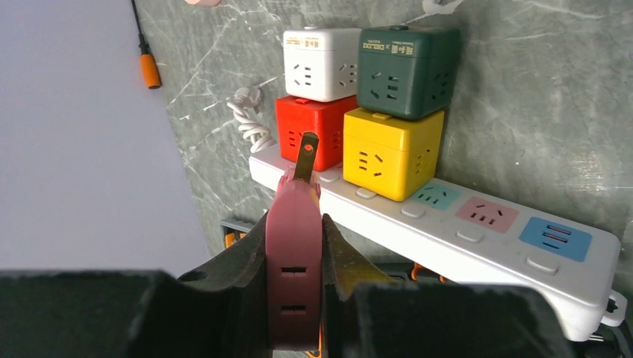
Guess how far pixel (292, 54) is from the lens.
28.4 centimeters

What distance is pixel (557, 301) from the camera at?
16.8 centimeters

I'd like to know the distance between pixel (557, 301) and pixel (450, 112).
15.2 centimeters

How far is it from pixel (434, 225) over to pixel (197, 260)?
61.3 centimeters

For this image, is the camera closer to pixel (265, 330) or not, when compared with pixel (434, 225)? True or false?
true

